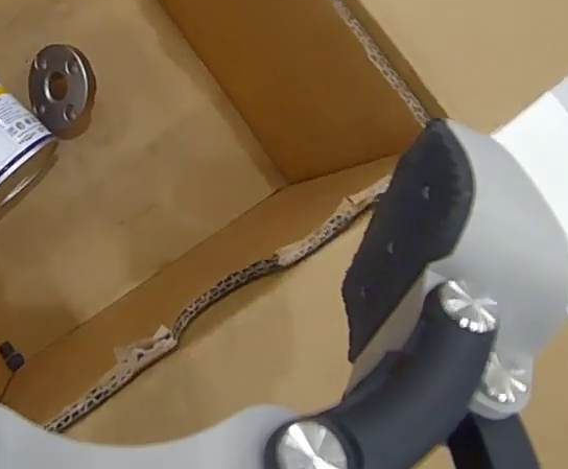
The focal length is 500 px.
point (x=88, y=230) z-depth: 12in.
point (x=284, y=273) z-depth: 8in.
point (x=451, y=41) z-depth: 9in.
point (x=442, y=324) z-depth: 3in.
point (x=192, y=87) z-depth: 13in.
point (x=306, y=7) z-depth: 9in.
